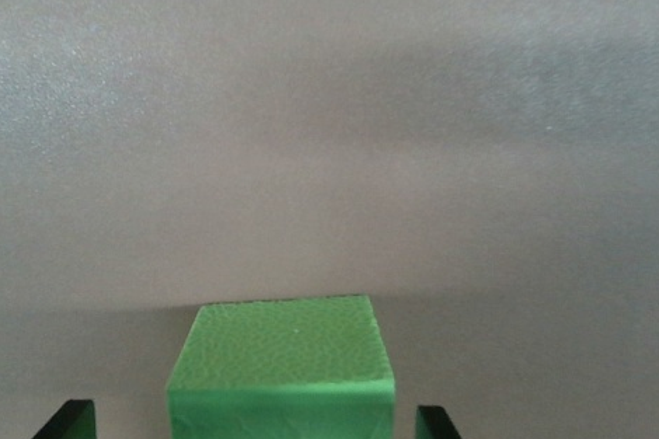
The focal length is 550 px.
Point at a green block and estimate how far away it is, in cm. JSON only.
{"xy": [281, 386], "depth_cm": 14.3}
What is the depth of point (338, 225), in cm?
19.2
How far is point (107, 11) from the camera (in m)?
0.17
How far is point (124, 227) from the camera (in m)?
0.19
